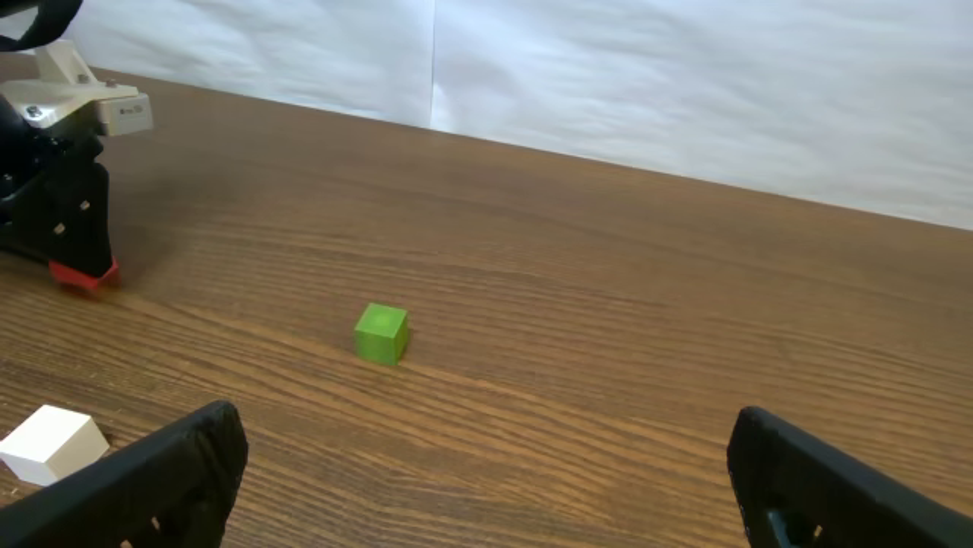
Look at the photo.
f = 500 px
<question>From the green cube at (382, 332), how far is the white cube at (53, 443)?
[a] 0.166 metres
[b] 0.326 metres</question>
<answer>a</answer>
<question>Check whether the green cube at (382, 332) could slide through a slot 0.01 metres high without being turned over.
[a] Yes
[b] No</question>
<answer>b</answer>
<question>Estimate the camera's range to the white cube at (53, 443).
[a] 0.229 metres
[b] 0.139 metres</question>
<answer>a</answer>
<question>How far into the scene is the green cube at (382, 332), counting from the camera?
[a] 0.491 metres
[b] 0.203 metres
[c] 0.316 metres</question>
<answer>c</answer>
